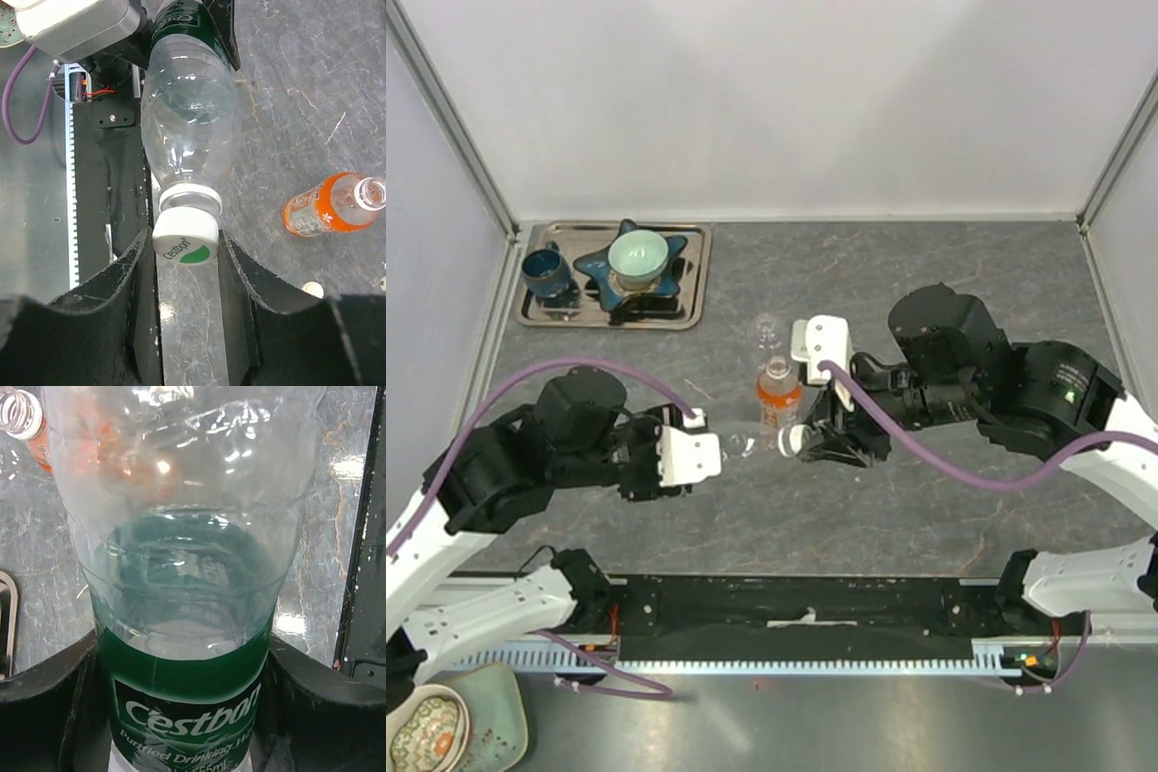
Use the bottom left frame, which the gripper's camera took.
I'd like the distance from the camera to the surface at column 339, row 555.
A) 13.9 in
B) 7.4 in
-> A
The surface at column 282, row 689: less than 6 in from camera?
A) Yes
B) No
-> A
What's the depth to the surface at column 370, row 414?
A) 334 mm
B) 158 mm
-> A
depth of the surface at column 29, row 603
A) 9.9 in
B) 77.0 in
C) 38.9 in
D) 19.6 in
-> D
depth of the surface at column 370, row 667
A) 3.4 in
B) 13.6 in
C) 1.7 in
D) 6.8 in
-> B
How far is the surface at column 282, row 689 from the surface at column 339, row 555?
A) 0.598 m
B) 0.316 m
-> B
